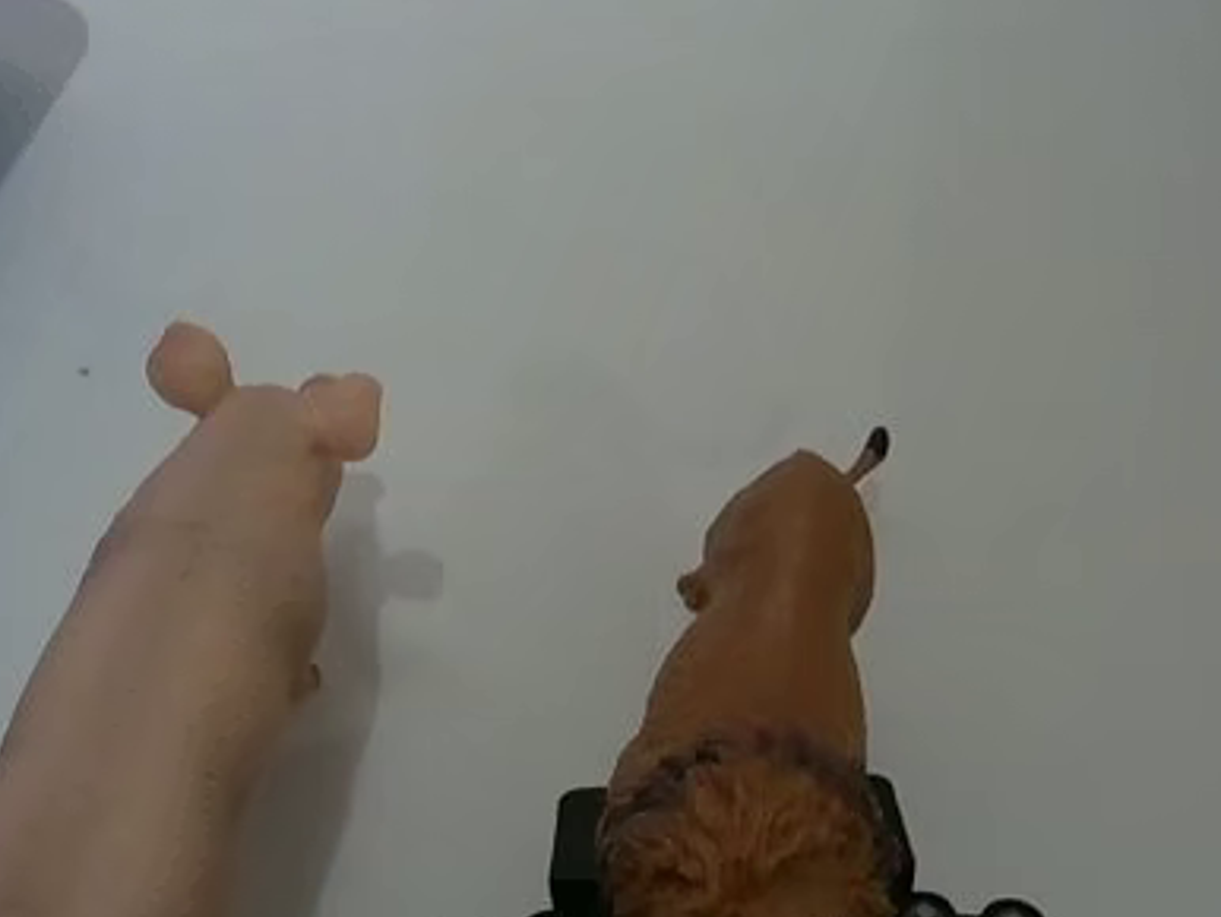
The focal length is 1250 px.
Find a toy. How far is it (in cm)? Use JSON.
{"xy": [74, 909], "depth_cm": 12.7}
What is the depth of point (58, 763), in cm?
13.2
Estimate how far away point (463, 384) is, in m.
0.224
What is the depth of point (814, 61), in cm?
29.3
